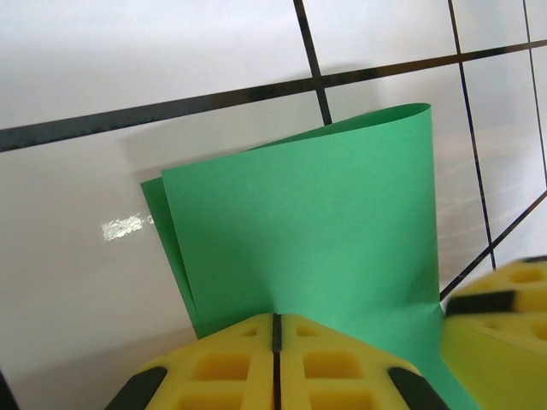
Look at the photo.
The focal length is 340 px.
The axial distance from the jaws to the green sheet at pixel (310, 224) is 1.4 cm.
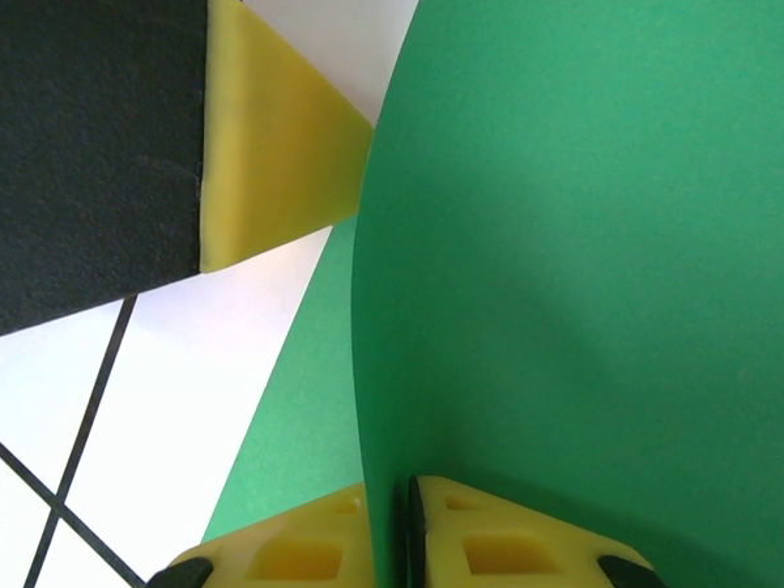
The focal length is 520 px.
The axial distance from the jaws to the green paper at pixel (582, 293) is 0.6 cm.
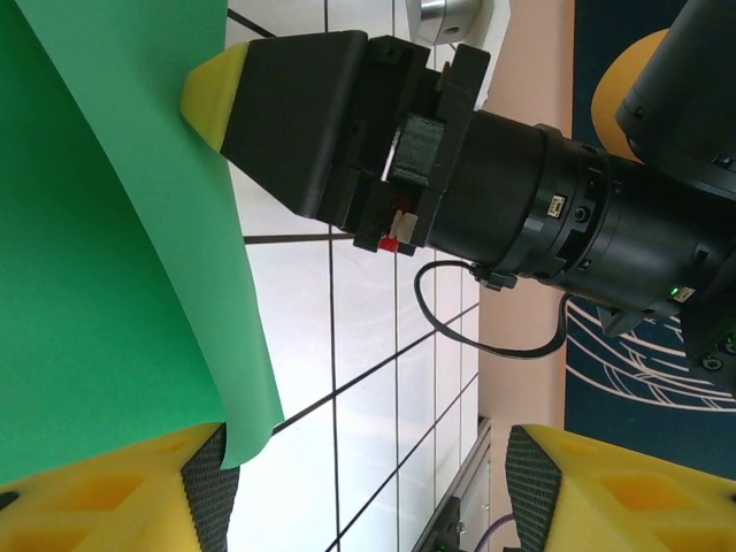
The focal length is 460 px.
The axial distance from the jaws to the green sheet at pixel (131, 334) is 6.6 cm.
